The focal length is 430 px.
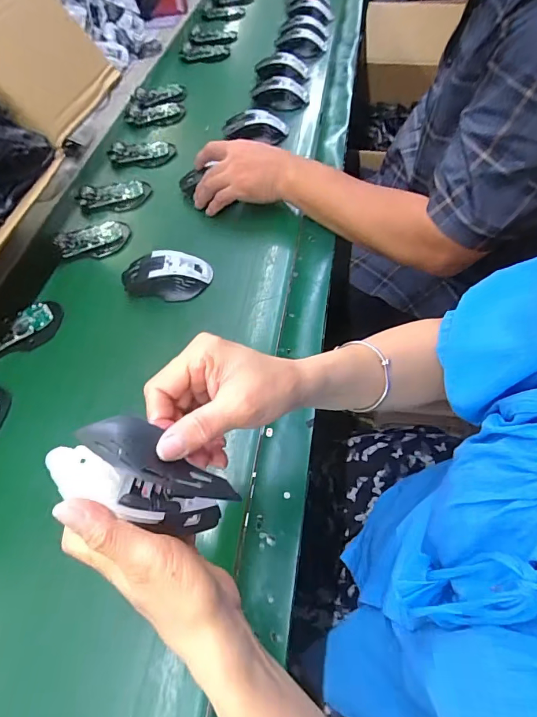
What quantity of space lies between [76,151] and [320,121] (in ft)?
1.50

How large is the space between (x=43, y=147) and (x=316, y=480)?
0.64m

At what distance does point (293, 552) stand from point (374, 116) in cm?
133.3

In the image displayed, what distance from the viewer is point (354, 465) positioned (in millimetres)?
654

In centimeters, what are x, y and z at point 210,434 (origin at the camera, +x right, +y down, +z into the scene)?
(-3.4, 4.5, 25.1)

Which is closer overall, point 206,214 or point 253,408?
point 253,408

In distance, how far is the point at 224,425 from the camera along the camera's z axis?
0.837 feet

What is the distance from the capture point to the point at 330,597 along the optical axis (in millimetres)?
576

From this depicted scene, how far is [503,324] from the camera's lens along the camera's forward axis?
0.33 meters

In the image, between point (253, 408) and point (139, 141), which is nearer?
point (253, 408)

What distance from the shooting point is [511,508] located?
255mm

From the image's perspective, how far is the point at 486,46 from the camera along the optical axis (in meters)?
0.45

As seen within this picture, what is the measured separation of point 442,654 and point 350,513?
35.0 centimetres

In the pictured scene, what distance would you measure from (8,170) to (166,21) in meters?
0.95

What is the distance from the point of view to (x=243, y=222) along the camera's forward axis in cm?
65.7

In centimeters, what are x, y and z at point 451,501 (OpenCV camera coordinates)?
(13.3, 10.3, 30.9)

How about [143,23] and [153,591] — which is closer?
[153,591]

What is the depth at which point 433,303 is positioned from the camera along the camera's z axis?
700 mm

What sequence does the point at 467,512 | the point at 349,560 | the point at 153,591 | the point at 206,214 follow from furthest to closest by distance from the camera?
the point at 206,214
the point at 349,560
the point at 467,512
the point at 153,591

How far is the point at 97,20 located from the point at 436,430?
1.14 m

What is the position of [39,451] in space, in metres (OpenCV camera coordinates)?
(-0.269, 0.109, 0.499)

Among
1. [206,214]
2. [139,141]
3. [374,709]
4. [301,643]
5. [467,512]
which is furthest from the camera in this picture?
[139,141]

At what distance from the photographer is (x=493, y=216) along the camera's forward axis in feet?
1.59
